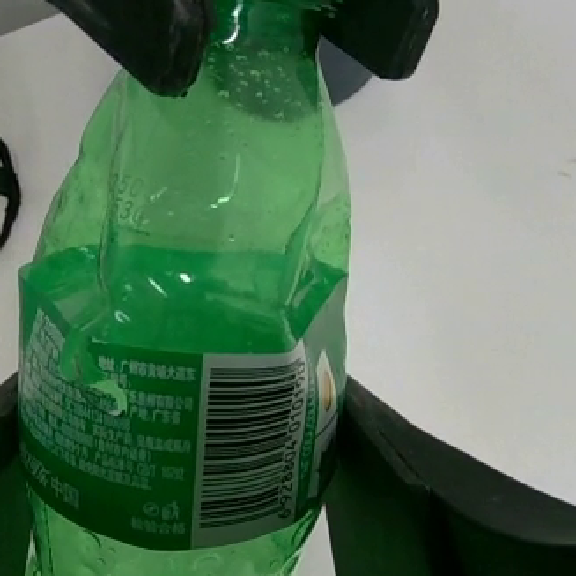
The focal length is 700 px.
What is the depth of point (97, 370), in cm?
9.4
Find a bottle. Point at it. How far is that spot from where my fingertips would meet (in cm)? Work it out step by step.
Where the fingertips would meet: at (181, 387), depth ≈ 14.9 cm
Bottle: at (184, 286), depth ≈ 9.6 cm
Forward = object depth - fingertip depth = 9.6 - 14.9 = -5.3 cm
Right of the fingertips ≈ 0.1 cm
Down from the fingertips ≈ -2.2 cm
Straight-line distance = sqrt(forward^2 + right^2 + down^2) = sqrt((-5.3)^2 + 0.1^2 + (-2.2)^2) = 5.7 cm
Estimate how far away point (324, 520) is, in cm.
44.7
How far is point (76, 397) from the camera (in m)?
0.097
